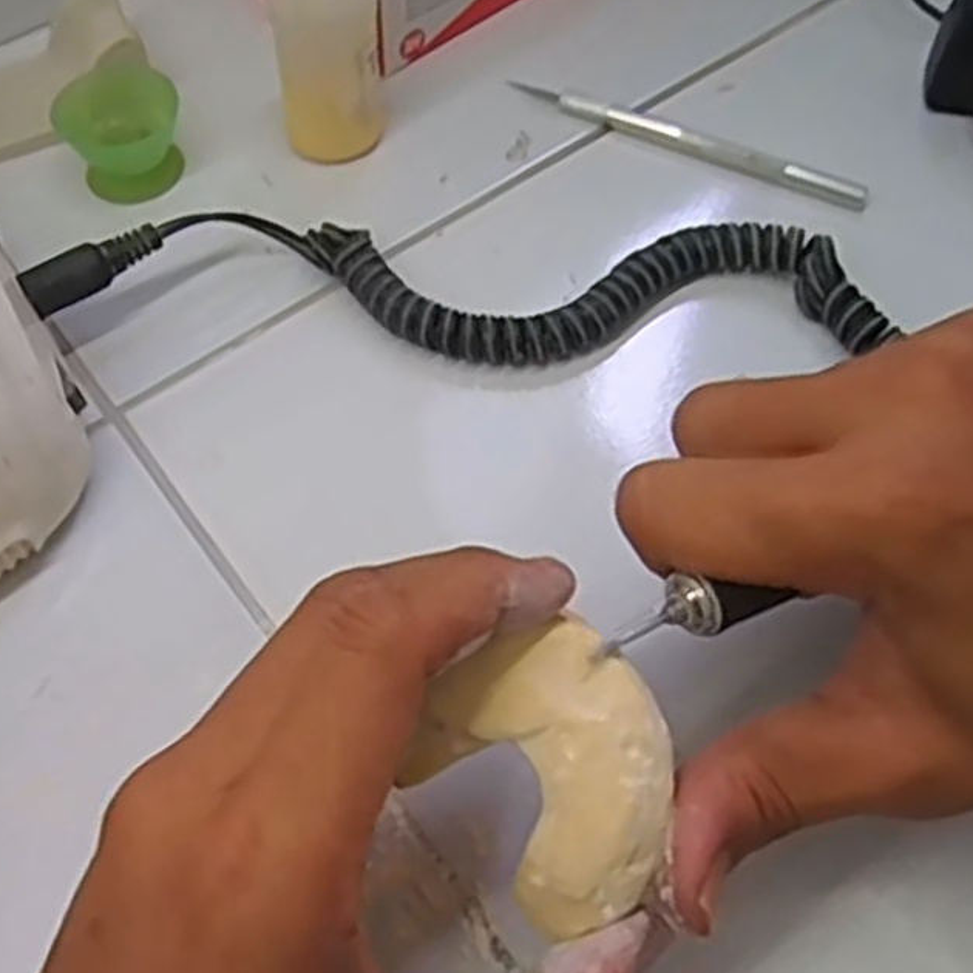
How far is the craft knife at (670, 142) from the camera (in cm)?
39.6
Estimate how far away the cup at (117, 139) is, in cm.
39.4
